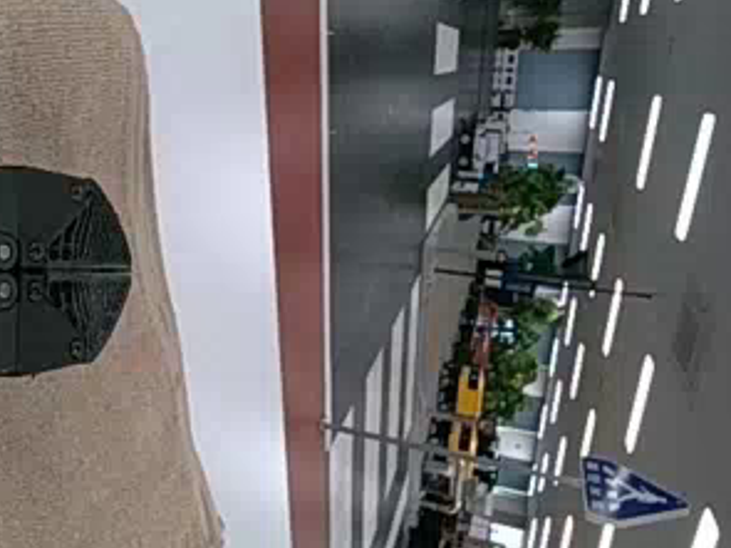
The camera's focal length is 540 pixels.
Query: Let me know whether the spot at (454, 70) is farther from the camera than 4m.
Result: yes
Query: Please tell me the depth of the spot at (447, 187) as seen from the camera. Reply in plain English.
Result: Approximately 8.16m.
Query: Estimate the camera's range to the spot at (209, 427). Reply in plain English.
Result: Roughly 0.41m.
Query: Estimate how far from the lens the spot at (315, 147) is. Reply in plain English.
Result: Close to 2.97m.
Query: Could you estimate how far the spot at (717, 326) is from the camera? Reply in plain English.
Result: Approximately 4.71m.
Query: So which is further, the spot at (392, 3) or the spot at (558, 45)? Reply in plain English.
Result: Probably the spot at (558, 45).
